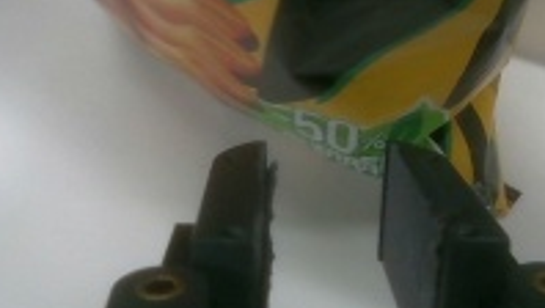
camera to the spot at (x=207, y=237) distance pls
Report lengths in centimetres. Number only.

7.5

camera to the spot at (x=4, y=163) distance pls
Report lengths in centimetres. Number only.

18.4

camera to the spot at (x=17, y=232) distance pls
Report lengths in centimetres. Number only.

17.4

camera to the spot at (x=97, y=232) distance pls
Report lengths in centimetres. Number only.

17.5

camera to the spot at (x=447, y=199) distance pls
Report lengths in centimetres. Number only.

8.2

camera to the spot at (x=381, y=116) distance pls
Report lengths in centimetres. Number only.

10.8

